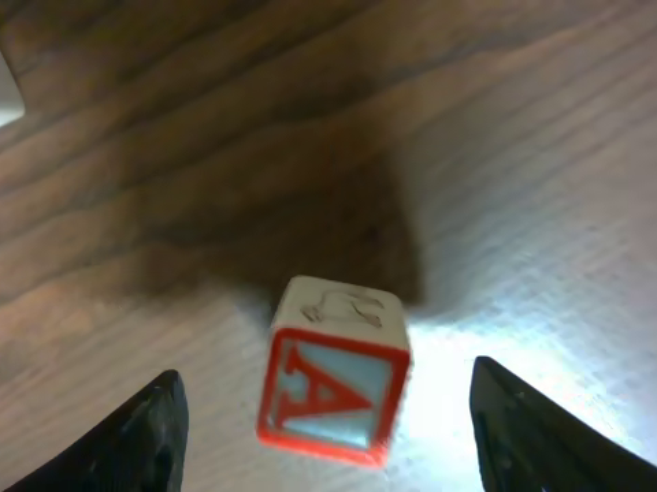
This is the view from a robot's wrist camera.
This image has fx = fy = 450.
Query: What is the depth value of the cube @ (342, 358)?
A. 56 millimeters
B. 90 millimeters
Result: B
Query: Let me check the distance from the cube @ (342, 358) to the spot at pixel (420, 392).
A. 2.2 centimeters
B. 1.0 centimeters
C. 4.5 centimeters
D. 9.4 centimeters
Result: C
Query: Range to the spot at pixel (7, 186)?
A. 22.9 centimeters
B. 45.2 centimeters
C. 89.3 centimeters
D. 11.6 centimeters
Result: D
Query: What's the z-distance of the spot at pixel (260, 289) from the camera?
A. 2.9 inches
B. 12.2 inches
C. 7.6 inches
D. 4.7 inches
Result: D
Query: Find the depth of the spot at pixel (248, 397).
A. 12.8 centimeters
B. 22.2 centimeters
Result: A
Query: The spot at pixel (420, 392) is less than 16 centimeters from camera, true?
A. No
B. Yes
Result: B
